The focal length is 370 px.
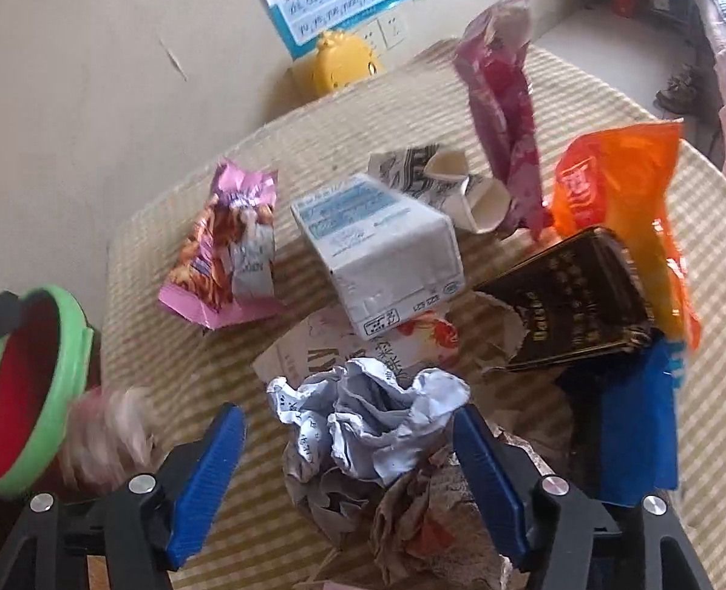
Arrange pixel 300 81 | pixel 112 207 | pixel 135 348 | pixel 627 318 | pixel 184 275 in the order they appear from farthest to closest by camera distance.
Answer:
pixel 300 81
pixel 112 207
pixel 135 348
pixel 184 275
pixel 627 318

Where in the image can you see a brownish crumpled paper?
(428, 522)

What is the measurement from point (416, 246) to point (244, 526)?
0.549 ft

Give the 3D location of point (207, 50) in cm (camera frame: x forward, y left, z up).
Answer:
(47.1, 24.5, 40.3)

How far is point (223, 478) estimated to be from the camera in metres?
0.088

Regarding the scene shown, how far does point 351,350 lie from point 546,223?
0.409 feet

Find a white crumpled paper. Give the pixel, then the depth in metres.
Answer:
(373, 425), 0.124 metres

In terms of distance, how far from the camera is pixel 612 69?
98.8 cm

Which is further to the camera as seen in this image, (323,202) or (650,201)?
(323,202)

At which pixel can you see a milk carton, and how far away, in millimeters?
(379, 243), 138 millimeters

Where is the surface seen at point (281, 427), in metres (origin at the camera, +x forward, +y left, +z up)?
(0.190, 0.044, -0.072)

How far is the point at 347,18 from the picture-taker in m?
0.615

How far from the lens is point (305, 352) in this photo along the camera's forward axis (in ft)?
0.564

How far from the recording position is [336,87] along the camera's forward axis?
23.45 inches

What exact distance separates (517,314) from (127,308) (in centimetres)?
30.2

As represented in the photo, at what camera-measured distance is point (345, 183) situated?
0.718ft

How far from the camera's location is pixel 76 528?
51 millimetres

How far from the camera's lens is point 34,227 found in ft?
1.291

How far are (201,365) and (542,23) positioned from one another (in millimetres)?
1775

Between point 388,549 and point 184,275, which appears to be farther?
point 184,275
